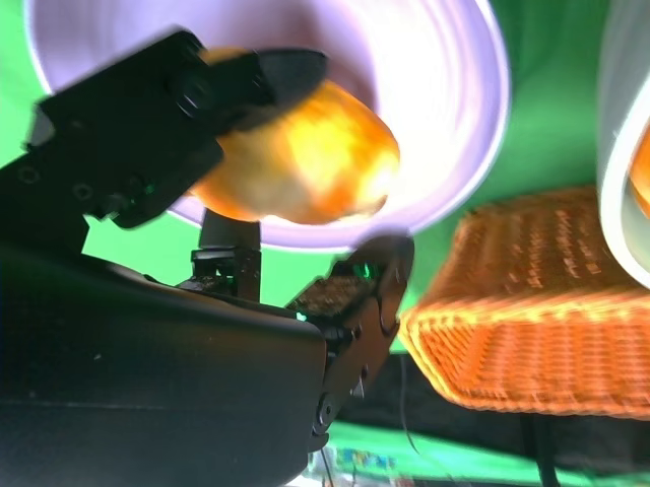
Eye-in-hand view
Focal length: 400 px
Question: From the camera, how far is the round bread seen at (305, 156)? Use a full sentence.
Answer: The z-distance from the camera to the round bread seen at (305, 156) is 11.0 cm.

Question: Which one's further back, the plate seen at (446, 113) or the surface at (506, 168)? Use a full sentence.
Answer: Between the surface at (506, 168) and the plate seen at (446, 113), the one that lies farther from the camera is the surface at (506, 168).

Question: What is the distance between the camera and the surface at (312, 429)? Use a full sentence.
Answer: The estimated depth of the surface at (312, 429) from the camera is 7.9 cm.

